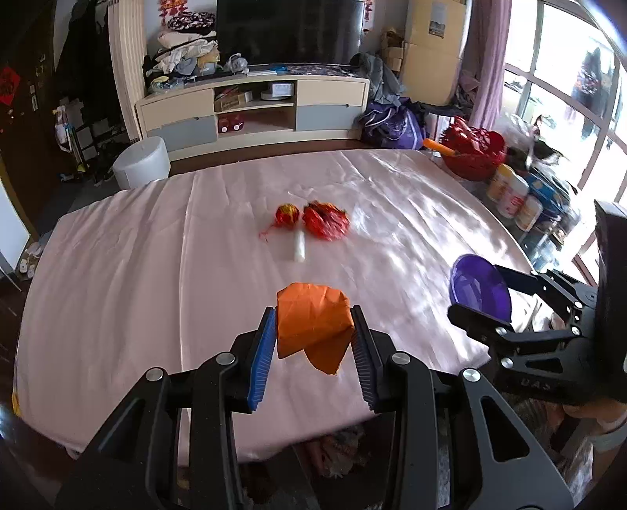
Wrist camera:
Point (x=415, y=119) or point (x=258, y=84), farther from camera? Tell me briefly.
Point (x=415, y=119), by depth.
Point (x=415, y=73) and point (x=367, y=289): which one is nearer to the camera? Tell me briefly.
Point (x=367, y=289), it seems.
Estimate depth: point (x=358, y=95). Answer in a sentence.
I'd estimate 1.34 metres.
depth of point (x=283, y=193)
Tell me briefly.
About 0.44 metres.
